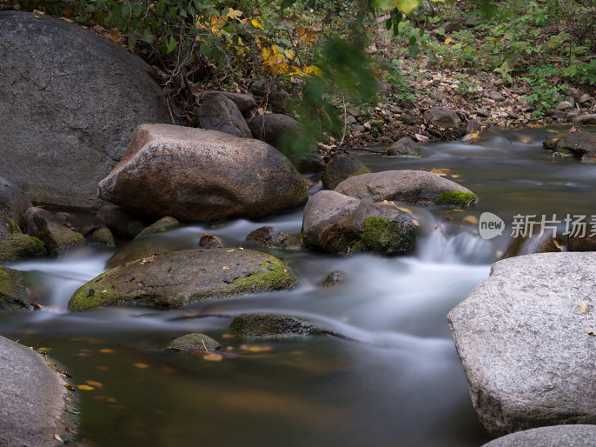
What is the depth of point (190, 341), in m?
3.545
